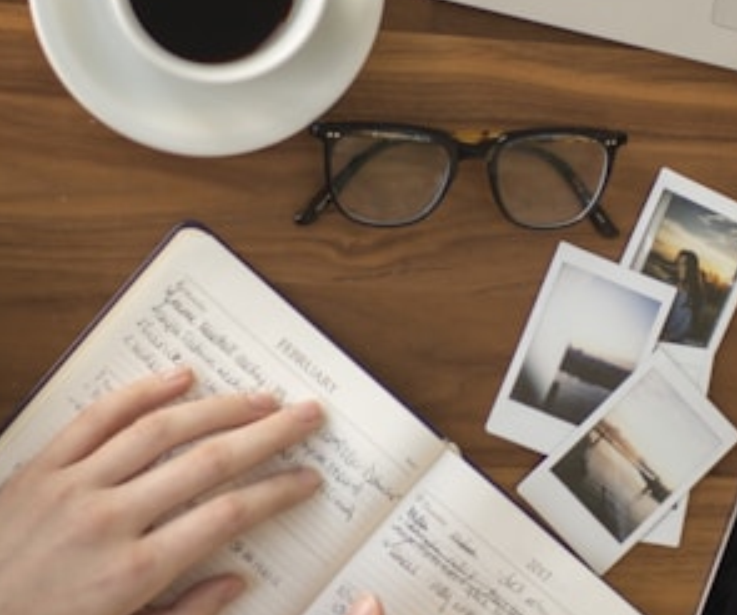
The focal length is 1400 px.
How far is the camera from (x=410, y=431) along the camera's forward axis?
794 millimetres

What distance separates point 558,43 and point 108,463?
1.13 ft

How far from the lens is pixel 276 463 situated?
2.61 feet

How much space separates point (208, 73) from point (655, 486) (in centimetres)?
35

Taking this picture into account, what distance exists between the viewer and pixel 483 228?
31.9 inches

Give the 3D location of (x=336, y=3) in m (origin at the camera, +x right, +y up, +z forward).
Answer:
(-0.02, 0.15, 0.71)

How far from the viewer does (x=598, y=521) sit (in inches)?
31.9

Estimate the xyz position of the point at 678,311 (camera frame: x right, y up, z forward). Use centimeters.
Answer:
(18, 0, 81)

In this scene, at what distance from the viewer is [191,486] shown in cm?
76

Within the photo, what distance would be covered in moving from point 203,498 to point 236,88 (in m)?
0.23

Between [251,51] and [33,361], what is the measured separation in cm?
22

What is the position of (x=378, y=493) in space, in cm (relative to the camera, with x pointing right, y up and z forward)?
(1, -11, 80)

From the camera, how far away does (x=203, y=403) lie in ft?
2.54

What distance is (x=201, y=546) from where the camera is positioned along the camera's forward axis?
2.50 feet

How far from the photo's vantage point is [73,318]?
793 millimetres

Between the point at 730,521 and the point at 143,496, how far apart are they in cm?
34

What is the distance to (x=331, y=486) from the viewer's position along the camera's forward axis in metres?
0.80

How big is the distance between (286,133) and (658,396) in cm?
27
